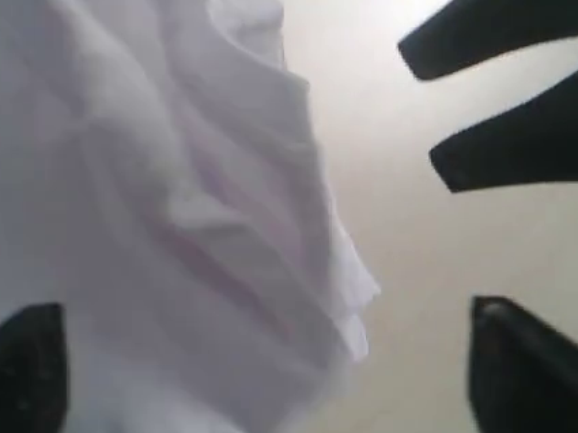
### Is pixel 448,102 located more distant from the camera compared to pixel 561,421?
Yes.

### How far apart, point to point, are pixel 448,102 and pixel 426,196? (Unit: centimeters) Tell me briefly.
Straight-line distance, pixel 448,102 to pixel 426,196: 5.8 centimetres.

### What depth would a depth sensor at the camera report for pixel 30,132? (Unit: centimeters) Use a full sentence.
Pixel 30,132 appears at a camera distance of 19.7 centimetres.

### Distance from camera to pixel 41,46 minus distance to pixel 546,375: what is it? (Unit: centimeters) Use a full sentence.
The camera's distance to pixel 41,46 is greater than its distance to pixel 546,375 by 10.3 centimetres.

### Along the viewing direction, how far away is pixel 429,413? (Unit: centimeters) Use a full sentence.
Pixel 429,413 has a depth from the camera of 31.9 centimetres.

